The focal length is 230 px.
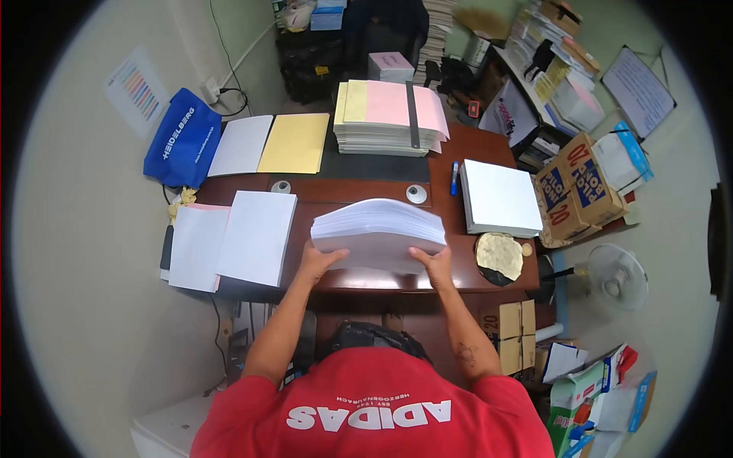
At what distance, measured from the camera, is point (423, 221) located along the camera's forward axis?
1.522ft

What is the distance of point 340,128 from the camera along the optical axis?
2.061ft

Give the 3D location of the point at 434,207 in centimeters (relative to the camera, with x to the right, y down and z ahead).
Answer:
(20.3, -10.8, 72.1)

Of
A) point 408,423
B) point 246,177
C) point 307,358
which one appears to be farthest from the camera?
point 307,358

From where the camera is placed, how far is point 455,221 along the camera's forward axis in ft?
2.35

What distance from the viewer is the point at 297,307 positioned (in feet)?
1.45

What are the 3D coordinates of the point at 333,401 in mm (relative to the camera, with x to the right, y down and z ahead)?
(-46, 198, 236)

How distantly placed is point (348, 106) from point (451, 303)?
0.61 meters

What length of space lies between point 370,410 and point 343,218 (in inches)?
13.57

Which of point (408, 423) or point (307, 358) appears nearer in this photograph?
point (408, 423)

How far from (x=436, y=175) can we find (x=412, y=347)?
55.0cm

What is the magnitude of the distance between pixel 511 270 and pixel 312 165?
74.4 centimetres

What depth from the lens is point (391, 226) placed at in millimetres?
465

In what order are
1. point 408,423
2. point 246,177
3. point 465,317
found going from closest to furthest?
1. point 408,423
2. point 465,317
3. point 246,177

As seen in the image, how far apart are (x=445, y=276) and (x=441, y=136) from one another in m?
0.45

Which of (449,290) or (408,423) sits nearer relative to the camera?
(408,423)

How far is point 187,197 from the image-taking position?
650mm

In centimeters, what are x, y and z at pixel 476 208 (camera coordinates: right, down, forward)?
(30.5, -9.2, 61.8)

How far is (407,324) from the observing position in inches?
52.07

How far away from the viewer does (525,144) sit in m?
1.28

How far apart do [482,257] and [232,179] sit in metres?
0.88

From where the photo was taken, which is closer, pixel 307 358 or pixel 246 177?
pixel 246 177

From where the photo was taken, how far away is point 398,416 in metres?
0.21
